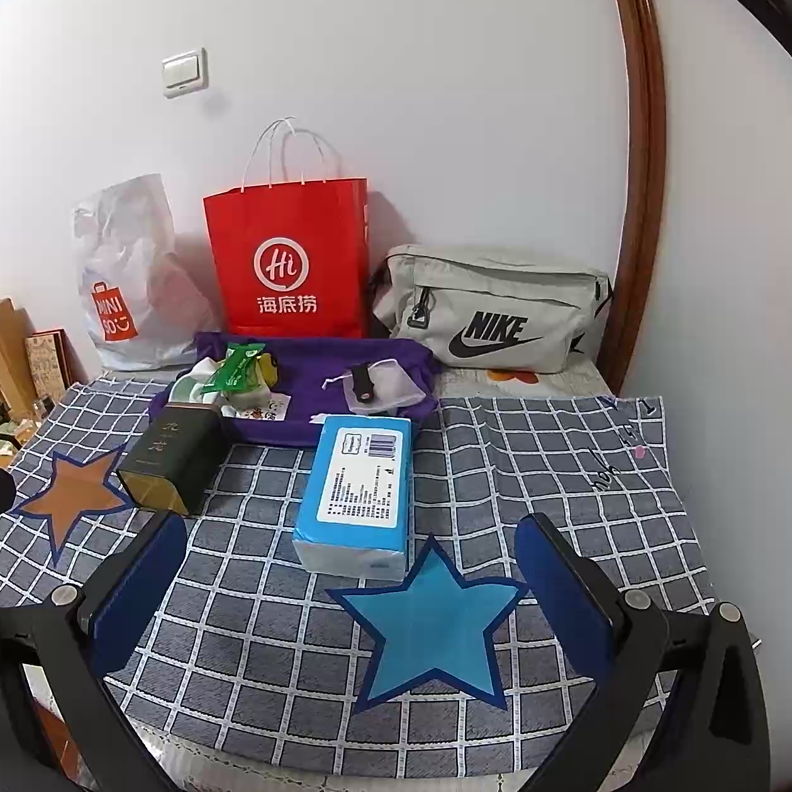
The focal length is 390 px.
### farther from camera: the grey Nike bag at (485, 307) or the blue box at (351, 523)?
The grey Nike bag.

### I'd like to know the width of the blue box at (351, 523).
9.1 cm.

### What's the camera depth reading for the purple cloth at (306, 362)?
59.9 cm.

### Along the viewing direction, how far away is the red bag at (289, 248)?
52.8 cm.

